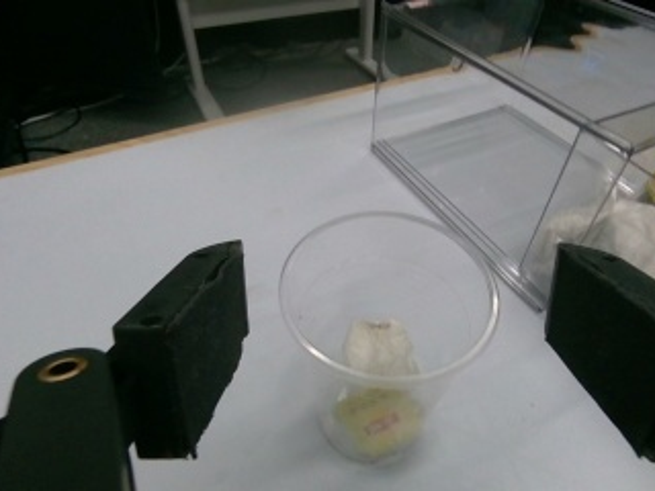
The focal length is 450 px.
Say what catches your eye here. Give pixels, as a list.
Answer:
- clear plastic box (576, 154)
- white crumpled sachet (379, 344)

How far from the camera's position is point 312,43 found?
2.122m

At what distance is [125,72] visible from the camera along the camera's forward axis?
1551 millimetres

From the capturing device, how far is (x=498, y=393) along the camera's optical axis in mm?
215

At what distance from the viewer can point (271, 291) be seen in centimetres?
26.0

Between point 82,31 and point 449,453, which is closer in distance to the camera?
point 449,453

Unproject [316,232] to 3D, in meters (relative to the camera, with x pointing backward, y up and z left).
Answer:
(-0.156, 0.005, 0.004)

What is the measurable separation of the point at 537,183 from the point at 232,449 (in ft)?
0.628

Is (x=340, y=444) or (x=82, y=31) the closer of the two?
(x=340, y=444)

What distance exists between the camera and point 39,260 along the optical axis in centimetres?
27.8

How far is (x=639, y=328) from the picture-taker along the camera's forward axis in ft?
0.227

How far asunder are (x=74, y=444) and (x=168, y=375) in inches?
0.72

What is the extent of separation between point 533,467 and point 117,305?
227 mm

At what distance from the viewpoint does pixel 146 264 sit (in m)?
0.274

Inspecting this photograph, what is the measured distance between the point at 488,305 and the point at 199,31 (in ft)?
7.346

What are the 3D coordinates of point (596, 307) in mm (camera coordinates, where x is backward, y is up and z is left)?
(-80, -12, -51)

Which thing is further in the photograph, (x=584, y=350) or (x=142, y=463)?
(x=142, y=463)

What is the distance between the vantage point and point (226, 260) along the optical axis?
90 mm
